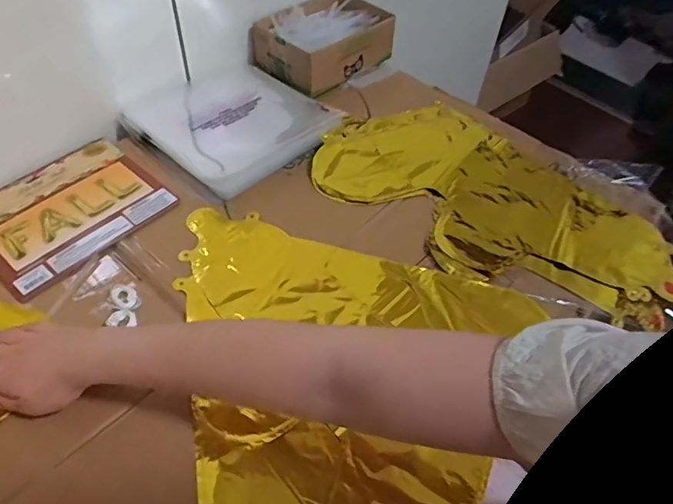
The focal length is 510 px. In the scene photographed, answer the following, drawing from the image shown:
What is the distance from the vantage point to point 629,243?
0.656 metres

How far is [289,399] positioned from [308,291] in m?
0.203

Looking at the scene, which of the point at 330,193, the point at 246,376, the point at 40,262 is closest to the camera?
the point at 246,376

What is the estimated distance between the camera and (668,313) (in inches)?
24.72

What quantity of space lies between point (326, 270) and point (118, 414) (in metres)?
0.243

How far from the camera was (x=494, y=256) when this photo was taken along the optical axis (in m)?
0.595

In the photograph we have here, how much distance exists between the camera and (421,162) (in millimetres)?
708

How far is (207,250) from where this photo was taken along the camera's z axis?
1.867 ft

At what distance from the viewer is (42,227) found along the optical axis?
0.569 meters

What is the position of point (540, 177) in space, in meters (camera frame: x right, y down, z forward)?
(0.288, -0.106, 0.722)

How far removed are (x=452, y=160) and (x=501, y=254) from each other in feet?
0.544

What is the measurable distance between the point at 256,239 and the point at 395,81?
45.7 cm

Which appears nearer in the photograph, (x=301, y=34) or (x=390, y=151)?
(x=390, y=151)

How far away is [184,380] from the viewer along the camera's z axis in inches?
14.53

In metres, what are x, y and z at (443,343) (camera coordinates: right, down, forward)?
(0.069, 0.059, 0.331)

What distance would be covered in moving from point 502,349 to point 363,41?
61.4cm

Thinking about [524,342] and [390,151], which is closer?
[524,342]

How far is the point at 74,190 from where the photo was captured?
60.8 cm

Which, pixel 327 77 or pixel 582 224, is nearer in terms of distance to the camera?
pixel 582 224

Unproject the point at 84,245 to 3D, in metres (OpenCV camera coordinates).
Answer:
(-0.274, -0.007, 0.558)

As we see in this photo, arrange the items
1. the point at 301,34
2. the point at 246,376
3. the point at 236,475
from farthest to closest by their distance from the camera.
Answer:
1. the point at 301,34
2. the point at 236,475
3. the point at 246,376

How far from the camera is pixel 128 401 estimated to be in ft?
1.481

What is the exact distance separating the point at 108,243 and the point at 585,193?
614 mm
